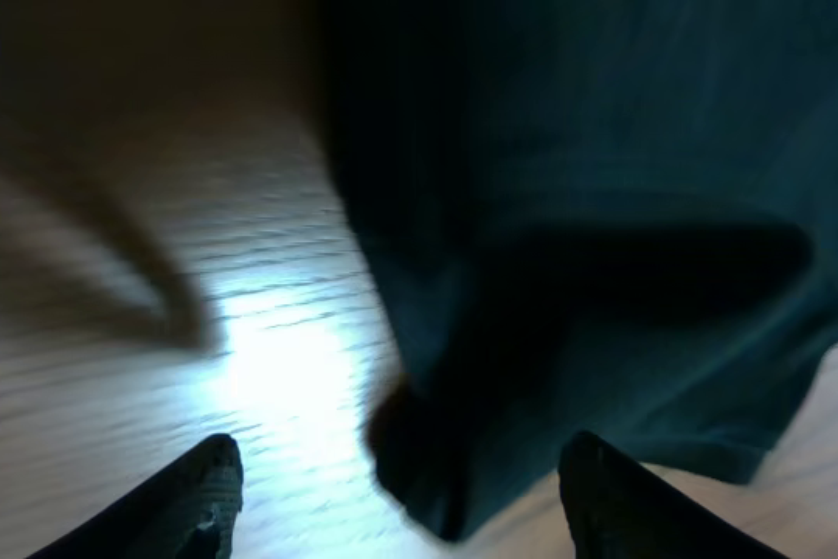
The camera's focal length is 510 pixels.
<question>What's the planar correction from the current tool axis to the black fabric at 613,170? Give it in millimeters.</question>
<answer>51 millimeters to the right, 43 millimeters up</answer>
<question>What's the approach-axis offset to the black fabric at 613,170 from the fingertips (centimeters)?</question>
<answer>4.8 centimeters</answer>
